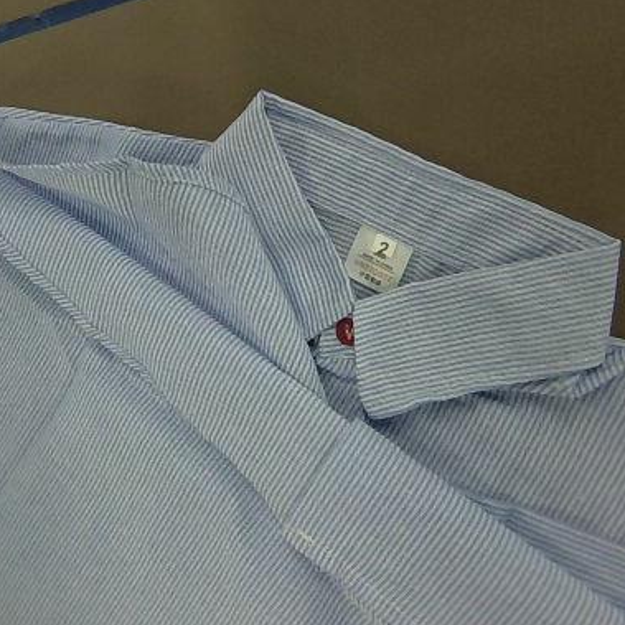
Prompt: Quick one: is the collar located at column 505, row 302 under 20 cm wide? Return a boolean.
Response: true

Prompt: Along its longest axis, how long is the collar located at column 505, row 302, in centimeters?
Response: 14.7 cm

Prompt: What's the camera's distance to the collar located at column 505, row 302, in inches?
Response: 11.9 in

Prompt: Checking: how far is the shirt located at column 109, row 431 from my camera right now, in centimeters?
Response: 39.2 cm

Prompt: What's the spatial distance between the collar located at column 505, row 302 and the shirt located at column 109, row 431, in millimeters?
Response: 206 mm

